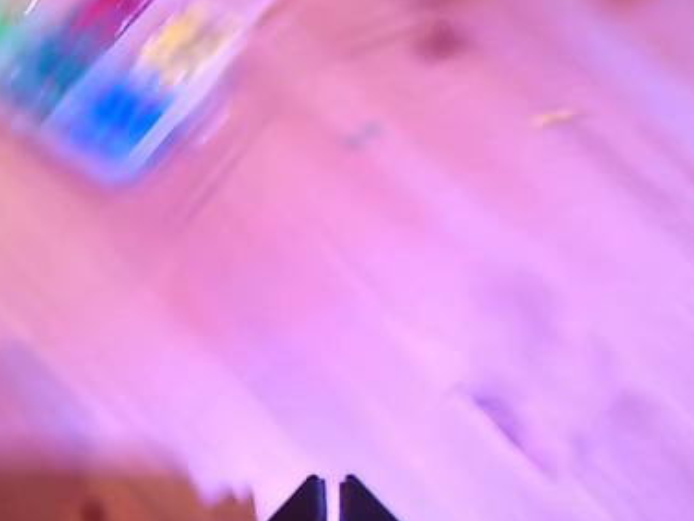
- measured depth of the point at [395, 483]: 229 mm.
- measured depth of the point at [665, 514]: 238 mm.
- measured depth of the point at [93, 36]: 258 mm.
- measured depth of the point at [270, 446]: 228 mm.
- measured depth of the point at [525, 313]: 256 mm.
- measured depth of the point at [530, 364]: 250 mm.
